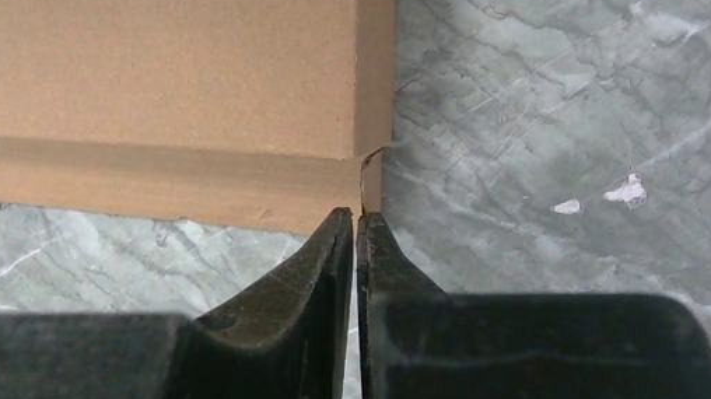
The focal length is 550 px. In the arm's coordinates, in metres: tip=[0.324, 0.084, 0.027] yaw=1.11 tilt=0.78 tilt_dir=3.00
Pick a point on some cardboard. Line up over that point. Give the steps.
Cardboard: pixel (144, 45)
Where the gripper would land: (386, 200)
Error right in the picture ≈ -0.058 m
Error up in the picture ≈ 0.045 m
Picture right, in the arm's axes = (cos(yaw), sin(yaw)) = (cos(1.11), sin(1.11)) = (0.445, 0.896)
Picture up, in the arm's axes = (-sin(yaw), cos(yaw)) = (-0.896, 0.445)
Move = error right × picture right + error up × picture up = -0.058 × (0.445, 0.896) + 0.045 × (-0.896, 0.445) = (-0.066, -0.032) m
Goal = tip + move = (0.324, 0.084) + (-0.066, -0.032) = (0.258, 0.052) m
Distance to move = √((-0.066)² + (-0.032)²) = 0.073 m
Already lined up (within 0.02 m)? 0.073 ≥ 0.02, so no
